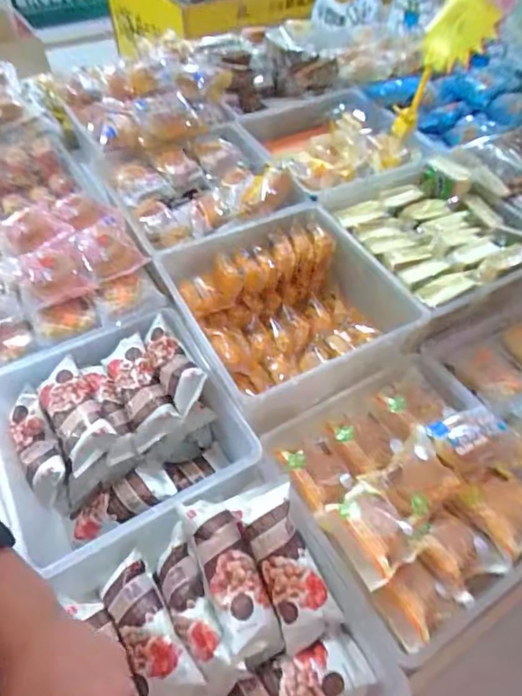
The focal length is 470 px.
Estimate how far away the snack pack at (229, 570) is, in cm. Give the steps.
Endpoints: (203, 500), (259, 654)
Physical span: about 17.8 cm
Span in pixels = sqrt((259 - 203)^2 + (654 - 500)^2) = 164 px
Distance from the camera = focal length * physical span / span in pixels = 470 * 17.8 / 164 = 51.0 cm
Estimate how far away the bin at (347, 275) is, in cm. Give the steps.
Endpoints: (194, 240), (343, 387)
Physical span: about 30.5 cm
Span in pixels = sqrt((343 - 194)^2 + (387 - 240)^2) = 209 px
Distance from the camera = focal length * physical span / span in pixels = 470 * 30.5 / 209 = 68.6 cm
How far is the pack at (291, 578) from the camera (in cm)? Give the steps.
Endpoints: (256, 487), (317, 640)
Physical span: about 17.8 cm
Span in pixels = sqrt((317 - 256)^2 + (640 - 487)^2) = 165 px
Distance from the camera = focal length * physical span / span in pixels = 470 * 17.8 / 165 = 50.7 cm
